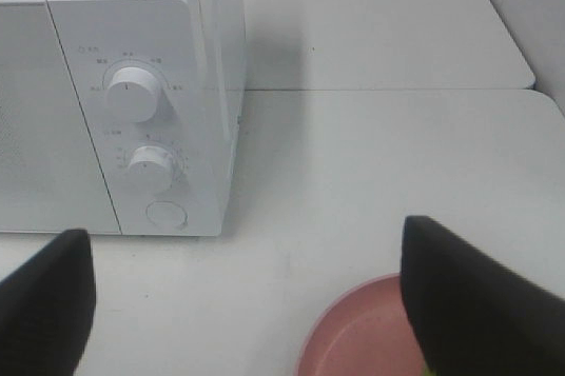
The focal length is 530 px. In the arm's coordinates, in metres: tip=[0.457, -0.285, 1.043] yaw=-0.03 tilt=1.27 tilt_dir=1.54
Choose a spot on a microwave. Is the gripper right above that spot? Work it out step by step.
Microwave: pixel (74, 58)
Where the gripper would land: below the image
Error right in the image ≈ -0.108 m
Error up in the image ≈ 0.237 m
Image right, in the arm's axes = (cos(yaw), sin(yaw)) = (cos(-0.03), sin(-0.03)) = (1.000, -0.030)
Image up, in the arm's axes = (-sin(yaw), cos(yaw)) = (0.030, 1.000)
Move = error right × image right + error up × image up = -0.108 × (1.000, -0.030) + 0.237 × (0.030, 1.000) = (-0.101, 0.240) m
Target = tip + move = (0.457, -0.285) + (-0.101, 0.240) = (0.356, -0.045) m
Length of the move = √((-0.101)² + 0.240²) = 0.260 m
Lined up (within 0.02 m)? 0.260 ≥ 0.02, so no
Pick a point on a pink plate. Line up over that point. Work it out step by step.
Pink plate: pixel (362, 350)
Where the gripper would land: below the image
Error right in the image ≈ 0.096 m
Error up in the image ≈ 0.137 m
Image right, in the arm's axes = (cos(yaw), sin(yaw)) = (cos(-0.03), sin(-0.03)) = (1.000, -0.030)
Image up, in the arm's axes = (-sin(yaw), cos(yaw)) = (0.030, 1.000)
Move = error right × image right + error up × image up = 0.096 × (1.000, -0.030) + 0.137 × (0.030, 1.000) = (0.100, 0.134) m
Target = tip + move = (0.457, -0.285) + (0.100, 0.134) = (0.557, -0.151) m
Length of the move = √(0.100² + 0.134²) = 0.167 m
Lined up already (within 0.02 m)? 0.167 ≥ 0.02, so no
